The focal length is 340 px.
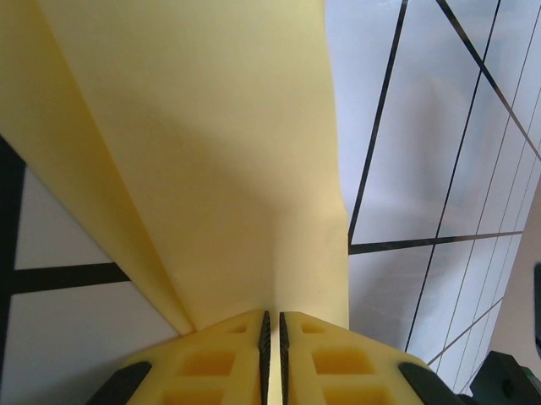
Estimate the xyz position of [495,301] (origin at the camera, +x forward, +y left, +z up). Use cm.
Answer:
(44.1, -30.3, -13.0)

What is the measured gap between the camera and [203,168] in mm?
70

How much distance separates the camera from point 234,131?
0.074 metres

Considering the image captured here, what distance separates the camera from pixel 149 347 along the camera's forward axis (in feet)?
0.233

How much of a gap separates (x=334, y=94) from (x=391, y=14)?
0.126 feet

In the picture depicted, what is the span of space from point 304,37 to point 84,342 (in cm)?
8.2

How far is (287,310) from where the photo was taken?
104 millimetres

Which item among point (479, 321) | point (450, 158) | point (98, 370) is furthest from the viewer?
point (479, 321)

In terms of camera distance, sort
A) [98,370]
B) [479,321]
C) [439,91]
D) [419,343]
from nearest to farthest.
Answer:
[98,370], [439,91], [419,343], [479,321]

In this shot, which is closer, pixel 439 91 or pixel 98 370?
pixel 98 370

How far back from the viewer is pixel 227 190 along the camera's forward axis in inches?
3.00

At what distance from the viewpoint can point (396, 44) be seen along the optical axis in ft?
0.371

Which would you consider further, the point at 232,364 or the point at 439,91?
the point at 439,91

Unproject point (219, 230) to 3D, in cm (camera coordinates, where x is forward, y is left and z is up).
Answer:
(7.7, 1.1, -0.6)

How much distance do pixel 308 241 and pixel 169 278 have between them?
0.151 feet

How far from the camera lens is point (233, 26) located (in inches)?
2.64

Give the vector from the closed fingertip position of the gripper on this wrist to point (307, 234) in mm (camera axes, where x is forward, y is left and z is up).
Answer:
(8, -10, 25)

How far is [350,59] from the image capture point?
9.7cm

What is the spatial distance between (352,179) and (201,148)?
0.061 m

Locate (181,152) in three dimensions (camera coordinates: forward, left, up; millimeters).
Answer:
(66, 17, 10)

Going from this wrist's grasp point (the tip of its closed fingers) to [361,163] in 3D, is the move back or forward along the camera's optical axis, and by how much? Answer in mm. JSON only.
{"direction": "forward", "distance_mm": 21}

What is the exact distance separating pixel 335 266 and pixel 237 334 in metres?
0.052

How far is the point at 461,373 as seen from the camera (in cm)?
37.6

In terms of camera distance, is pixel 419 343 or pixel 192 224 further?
pixel 419 343

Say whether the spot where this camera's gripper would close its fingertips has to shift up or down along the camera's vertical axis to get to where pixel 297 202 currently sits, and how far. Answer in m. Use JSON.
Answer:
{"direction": "up", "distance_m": 0.035}

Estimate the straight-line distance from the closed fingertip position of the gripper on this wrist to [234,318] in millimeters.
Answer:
15

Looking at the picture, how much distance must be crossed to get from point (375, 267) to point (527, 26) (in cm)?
22.0
